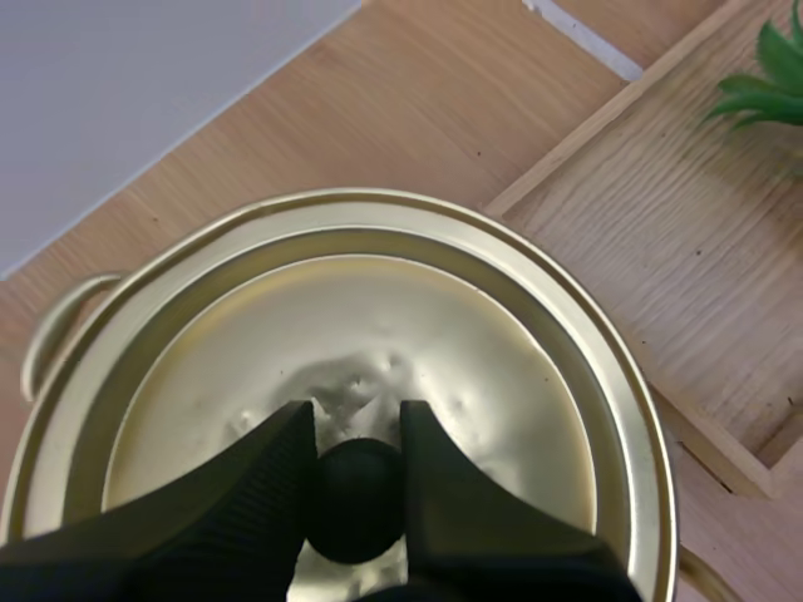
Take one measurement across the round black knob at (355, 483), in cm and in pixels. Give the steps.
Actual span ≈ 2.8 cm
Opposite edges: (355, 439), (355, 563)
Span in pixels = 563 - 439 = 124 px
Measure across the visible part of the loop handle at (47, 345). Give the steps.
Actual span ≈ 3.7 cm
Opposite edges: (20, 383), (97, 276)
Span in pixels = √((97 - 20)² + (383 - 276)²) = 132 px
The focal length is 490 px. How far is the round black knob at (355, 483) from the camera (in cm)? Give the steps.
Depth = focal length · actual span / span in pixels = 490 · 2.8 / 124 = 11.1 cm
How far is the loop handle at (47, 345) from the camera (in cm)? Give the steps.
Depth = focal length · actual span / span in pixels = 490 · 3.7 / 132 = 13.7 cm
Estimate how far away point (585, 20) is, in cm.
27.1
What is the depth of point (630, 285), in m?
0.22
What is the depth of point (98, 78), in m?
0.28
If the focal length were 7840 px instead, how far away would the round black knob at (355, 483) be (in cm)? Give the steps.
Depth = focal length · actual span / span in pixels = 7840 · 2.8 / 124 = 177.0 cm
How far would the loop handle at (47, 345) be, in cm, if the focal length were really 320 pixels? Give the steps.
Depth = focal length · actual span / span in pixels = 320 · 3.7 / 132 = 9.0 cm
